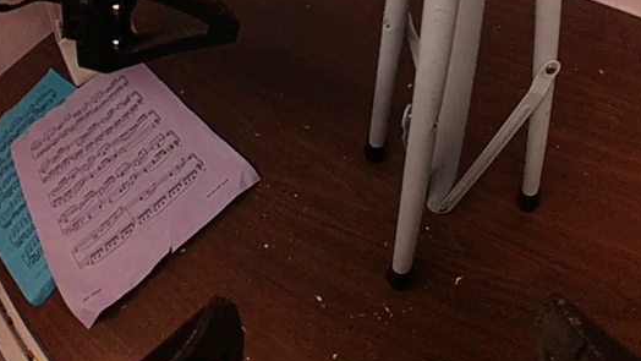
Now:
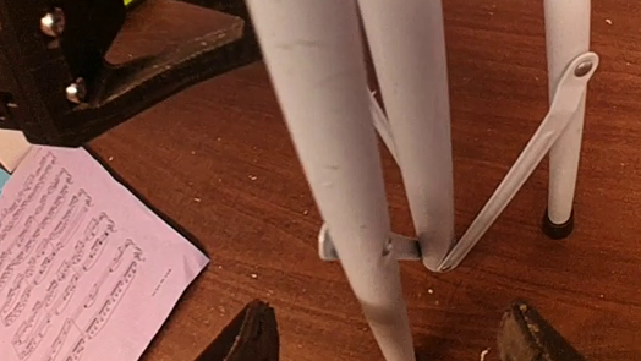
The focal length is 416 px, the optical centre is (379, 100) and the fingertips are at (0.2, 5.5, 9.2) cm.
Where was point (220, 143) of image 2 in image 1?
[282, 97]
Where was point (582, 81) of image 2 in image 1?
[550, 77]
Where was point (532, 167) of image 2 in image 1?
[513, 131]
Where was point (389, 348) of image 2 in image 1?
[400, 243]
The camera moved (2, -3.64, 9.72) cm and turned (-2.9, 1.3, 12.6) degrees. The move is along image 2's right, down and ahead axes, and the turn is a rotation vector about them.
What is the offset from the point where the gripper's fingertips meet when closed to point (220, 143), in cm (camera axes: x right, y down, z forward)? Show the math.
Match in image 1: (282, 97)
Lens distortion: too large to triangulate
Estimated depth ≈ 32.0 cm
Right of the camera ≈ -12.9 cm
Down from the camera ≈ 3.5 cm
From the fingertips = (right, down, depth) - fingertips = (-12.9, 3.5, 32.0) - (0.2, 5.5, 9.2) = (-13.1, -2.0, 22.8) cm
Between the fingers? no
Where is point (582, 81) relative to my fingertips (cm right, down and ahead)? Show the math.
Match in image 1: (550, 77)
Lens distortion: too large to triangulate
Estimated depth ≈ 11.6 cm
Right of the camera ≈ 6.2 cm
Down from the camera ≈ -0.6 cm
From the fingertips = (right, down, depth) - fingertips = (6.2, -0.6, 11.6) - (0.2, 5.5, 9.2) = (6.0, -6.1, 2.4) cm
Between the fingers? no
